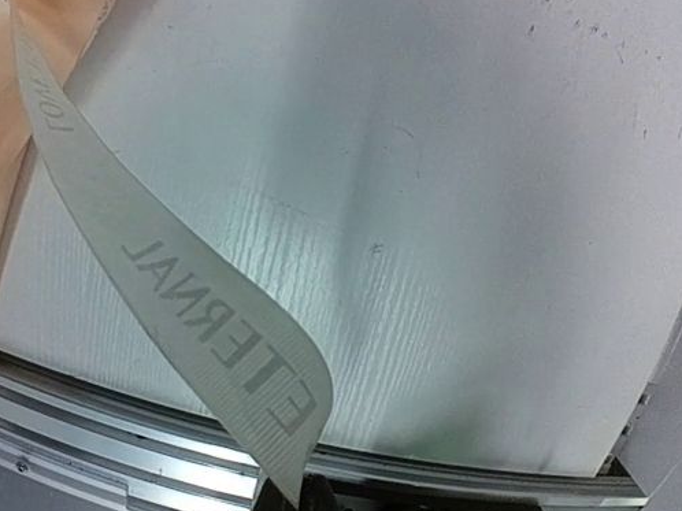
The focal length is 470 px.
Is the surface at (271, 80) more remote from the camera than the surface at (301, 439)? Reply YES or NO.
YES
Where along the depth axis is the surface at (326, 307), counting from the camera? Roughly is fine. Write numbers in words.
twenty-six centimetres
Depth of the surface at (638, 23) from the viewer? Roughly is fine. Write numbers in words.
twenty-two centimetres
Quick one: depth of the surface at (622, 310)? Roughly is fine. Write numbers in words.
twenty-seven centimetres
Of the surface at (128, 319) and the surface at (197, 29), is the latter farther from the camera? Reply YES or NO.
NO
